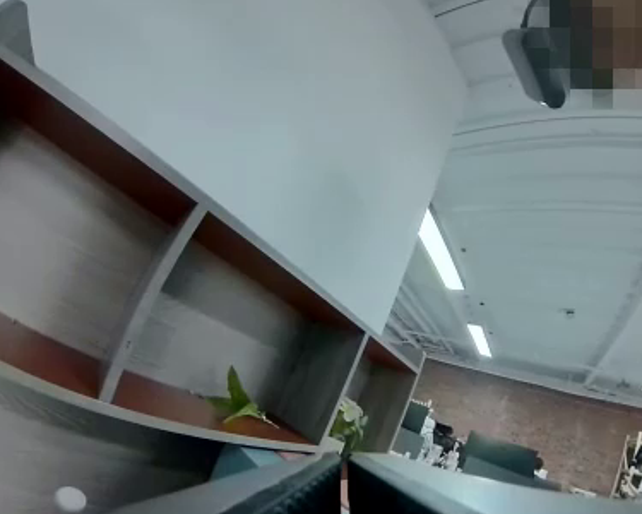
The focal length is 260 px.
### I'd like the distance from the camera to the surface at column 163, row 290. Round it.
33 cm.

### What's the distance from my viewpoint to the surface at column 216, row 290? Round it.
38 cm.

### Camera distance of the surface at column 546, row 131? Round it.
123 cm.

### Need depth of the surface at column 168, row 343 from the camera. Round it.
32 cm.

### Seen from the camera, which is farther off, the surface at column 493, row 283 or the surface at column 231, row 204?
The surface at column 493, row 283.

